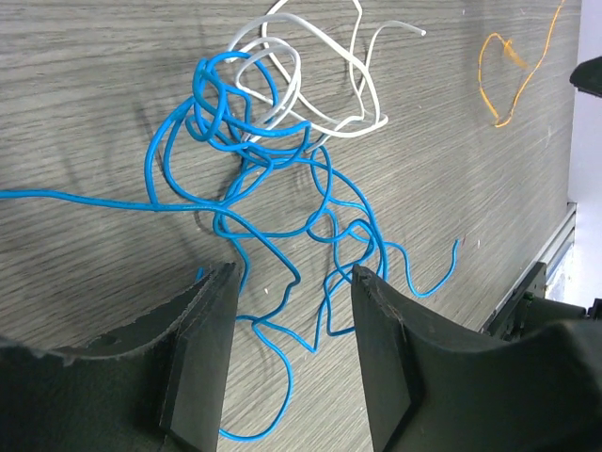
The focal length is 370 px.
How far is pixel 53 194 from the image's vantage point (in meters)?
0.100

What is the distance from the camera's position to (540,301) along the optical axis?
42.6cm

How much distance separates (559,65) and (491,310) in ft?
1.059

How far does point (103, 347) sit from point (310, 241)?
127 millimetres

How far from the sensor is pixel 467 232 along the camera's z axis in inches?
12.62

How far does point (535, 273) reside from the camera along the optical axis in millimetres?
475

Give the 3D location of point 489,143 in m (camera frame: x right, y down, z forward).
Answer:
(0.169, -0.076, 0.331)

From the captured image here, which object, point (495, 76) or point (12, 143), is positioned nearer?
point (12, 143)

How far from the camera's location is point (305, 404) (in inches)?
7.82

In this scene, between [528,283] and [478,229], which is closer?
[478,229]

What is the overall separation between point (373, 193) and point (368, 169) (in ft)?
0.051

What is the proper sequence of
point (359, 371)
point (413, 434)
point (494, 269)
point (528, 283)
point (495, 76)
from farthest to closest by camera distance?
point (528, 283)
point (494, 269)
point (495, 76)
point (359, 371)
point (413, 434)

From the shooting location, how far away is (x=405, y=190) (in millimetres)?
242

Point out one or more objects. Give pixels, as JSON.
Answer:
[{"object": "white cable", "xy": [349, 132]}, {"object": "blue cable", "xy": [263, 139]}]

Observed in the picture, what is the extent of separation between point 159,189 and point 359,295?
0.258 feet

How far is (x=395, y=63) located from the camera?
0.712 ft

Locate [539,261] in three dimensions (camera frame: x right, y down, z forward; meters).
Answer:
(0.331, 0.046, 0.510)

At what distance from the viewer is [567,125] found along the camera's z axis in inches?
20.60
